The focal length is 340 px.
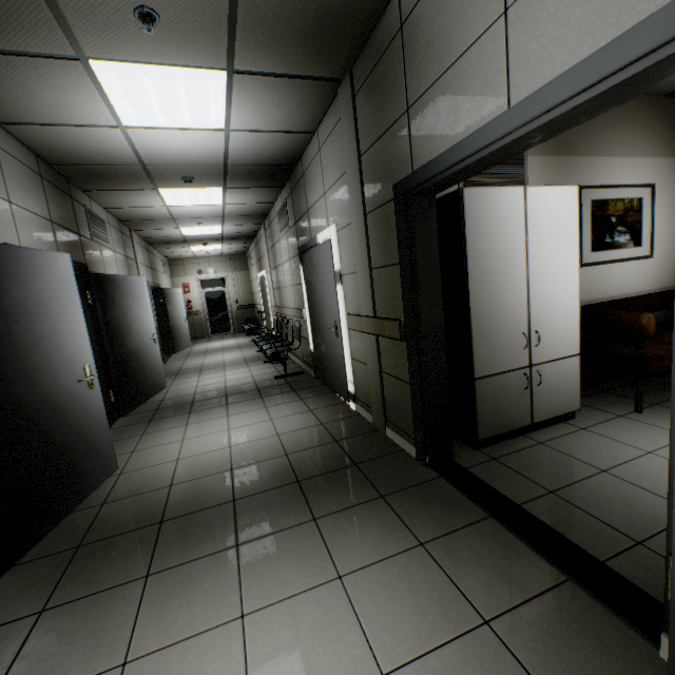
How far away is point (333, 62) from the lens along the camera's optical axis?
2738 millimetres

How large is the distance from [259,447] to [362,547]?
5.62 feet

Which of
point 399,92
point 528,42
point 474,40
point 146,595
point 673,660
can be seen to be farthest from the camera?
point 399,92

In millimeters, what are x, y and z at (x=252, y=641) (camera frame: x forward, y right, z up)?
(1498, -377, -1351)

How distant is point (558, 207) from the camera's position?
2836 millimetres

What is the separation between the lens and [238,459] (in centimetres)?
321

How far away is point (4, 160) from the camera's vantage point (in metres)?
3.08

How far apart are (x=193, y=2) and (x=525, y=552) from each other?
3.69m

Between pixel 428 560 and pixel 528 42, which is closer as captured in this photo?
pixel 528 42

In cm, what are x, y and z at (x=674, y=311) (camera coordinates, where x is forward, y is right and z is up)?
(108, 108, 8)

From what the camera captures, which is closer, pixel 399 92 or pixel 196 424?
pixel 399 92

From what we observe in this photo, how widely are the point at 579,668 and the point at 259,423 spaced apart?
333 cm

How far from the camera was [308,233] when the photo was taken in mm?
4906

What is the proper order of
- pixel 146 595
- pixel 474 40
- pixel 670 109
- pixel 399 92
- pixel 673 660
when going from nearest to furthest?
1. pixel 673 660
2. pixel 474 40
3. pixel 146 595
4. pixel 399 92
5. pixel 670 109

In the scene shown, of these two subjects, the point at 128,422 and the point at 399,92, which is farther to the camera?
the point at 128,422

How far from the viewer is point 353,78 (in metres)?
2.86

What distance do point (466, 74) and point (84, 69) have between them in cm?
271

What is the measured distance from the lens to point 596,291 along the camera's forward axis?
4.04m

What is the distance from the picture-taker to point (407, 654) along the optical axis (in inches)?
54.2

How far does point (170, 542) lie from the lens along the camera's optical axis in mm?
2186

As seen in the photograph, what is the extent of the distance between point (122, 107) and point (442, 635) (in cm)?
436

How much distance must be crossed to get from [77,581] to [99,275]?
3948 mm

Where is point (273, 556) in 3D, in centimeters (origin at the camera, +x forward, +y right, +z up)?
(197, -37, -128)
